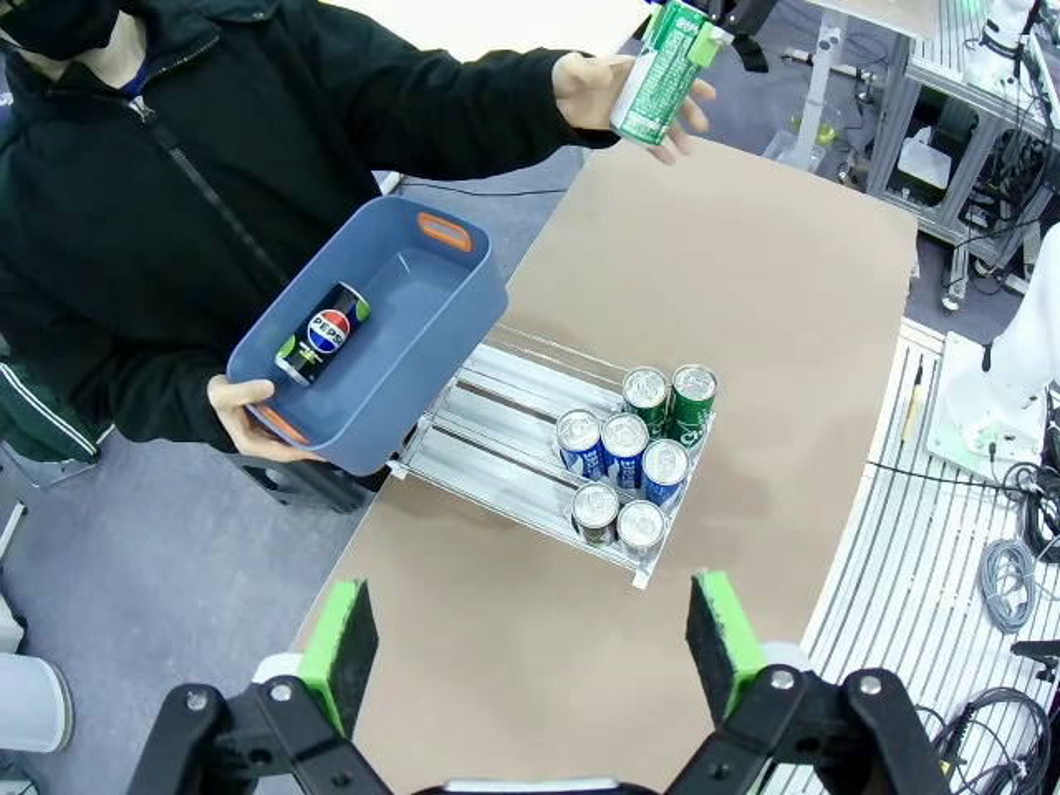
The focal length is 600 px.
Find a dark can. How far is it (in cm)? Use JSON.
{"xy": [693, 390], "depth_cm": 65.0}
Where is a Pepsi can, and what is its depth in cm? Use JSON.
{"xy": [318, 338], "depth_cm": 61.7}
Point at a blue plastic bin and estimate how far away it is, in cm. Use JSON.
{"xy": [424, 272], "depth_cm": 69.3}
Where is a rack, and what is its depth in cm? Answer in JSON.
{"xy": [484, 439], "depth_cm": 82.0}
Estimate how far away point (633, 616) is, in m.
0.70
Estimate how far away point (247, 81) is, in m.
0.57
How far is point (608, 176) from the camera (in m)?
0.99
